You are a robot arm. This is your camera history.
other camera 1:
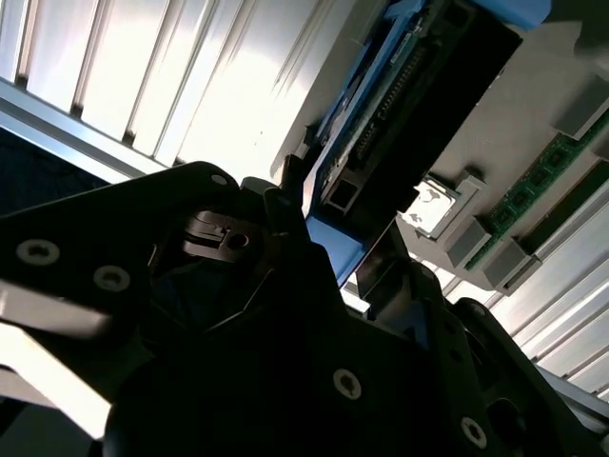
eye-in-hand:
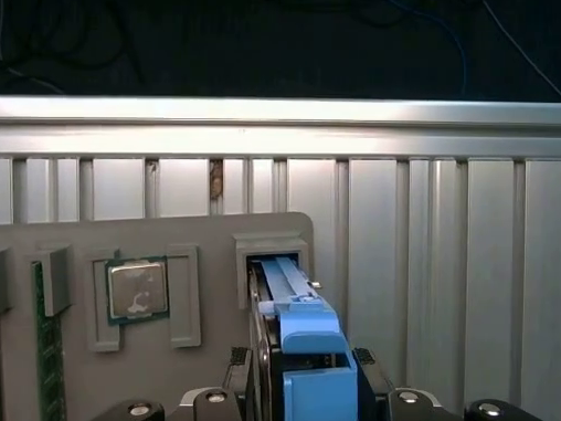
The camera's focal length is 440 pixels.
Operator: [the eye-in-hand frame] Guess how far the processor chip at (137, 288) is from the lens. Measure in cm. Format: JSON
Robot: {"result_cm": 25.5}
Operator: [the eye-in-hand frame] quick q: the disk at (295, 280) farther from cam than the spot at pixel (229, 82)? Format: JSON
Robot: {"result": false}
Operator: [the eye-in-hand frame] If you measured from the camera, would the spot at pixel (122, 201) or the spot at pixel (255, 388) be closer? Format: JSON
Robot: {"result": "spot at pixel (255, 388)"}
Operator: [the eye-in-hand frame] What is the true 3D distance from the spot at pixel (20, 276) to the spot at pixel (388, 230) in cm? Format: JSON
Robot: {"result_cm": 22.7}
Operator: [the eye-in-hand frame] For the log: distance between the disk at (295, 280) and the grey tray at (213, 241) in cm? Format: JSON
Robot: {"result_cm": 9.6}
